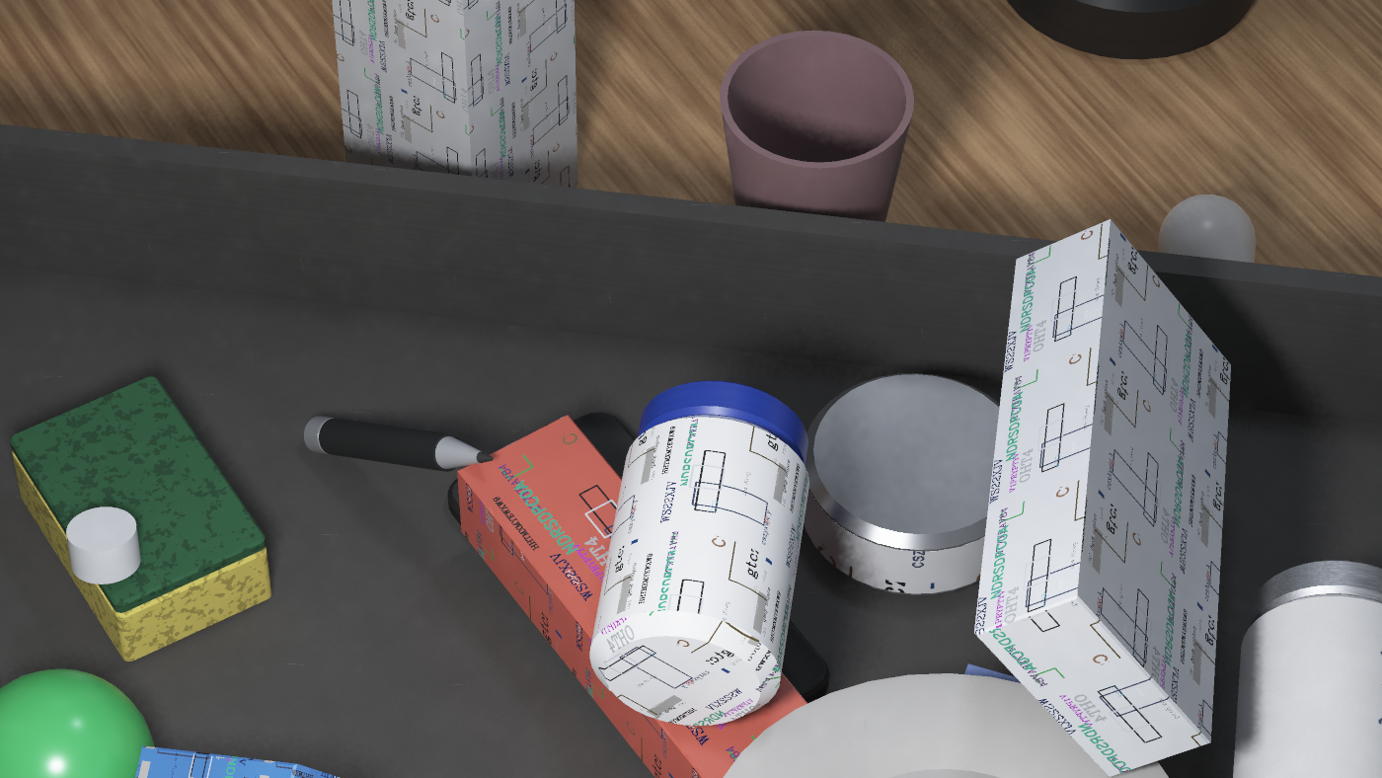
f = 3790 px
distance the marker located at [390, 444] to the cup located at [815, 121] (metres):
0.2
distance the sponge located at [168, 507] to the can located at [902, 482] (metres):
0.3
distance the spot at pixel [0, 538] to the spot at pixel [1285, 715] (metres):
0.5
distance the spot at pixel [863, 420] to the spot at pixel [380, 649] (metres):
0.2
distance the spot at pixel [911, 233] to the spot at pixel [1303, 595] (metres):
0.2
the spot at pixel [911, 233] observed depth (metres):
1.4
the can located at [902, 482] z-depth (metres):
1.4
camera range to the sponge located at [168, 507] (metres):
1.4
